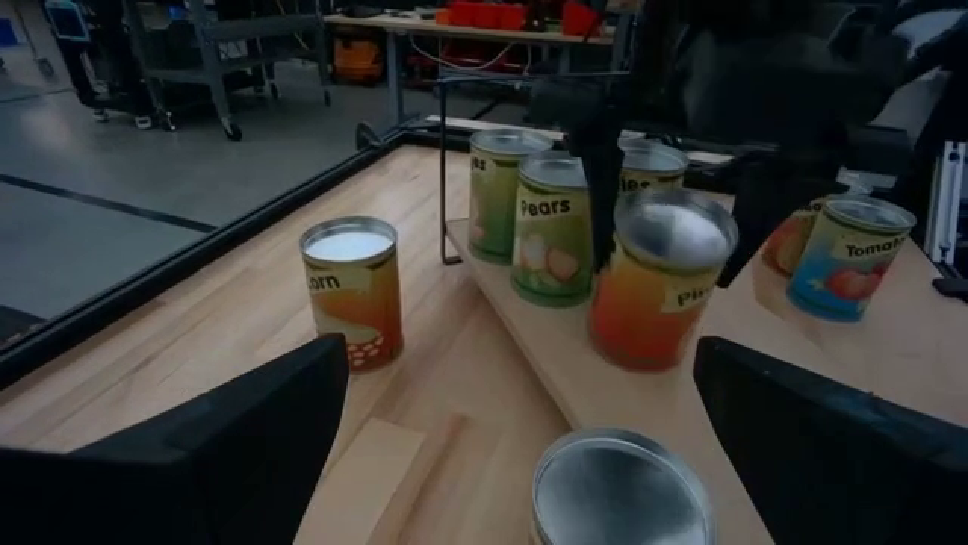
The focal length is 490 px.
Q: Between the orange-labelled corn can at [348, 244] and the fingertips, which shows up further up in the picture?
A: the orange-labelled corn can at [348, 244]
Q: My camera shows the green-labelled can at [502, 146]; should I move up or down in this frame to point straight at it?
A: up
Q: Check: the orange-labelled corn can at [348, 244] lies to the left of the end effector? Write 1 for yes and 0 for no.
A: 1
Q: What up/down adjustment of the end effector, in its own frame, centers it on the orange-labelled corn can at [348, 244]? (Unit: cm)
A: down: 4.0 cm
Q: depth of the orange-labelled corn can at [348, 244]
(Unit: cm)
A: about 34.3 cm
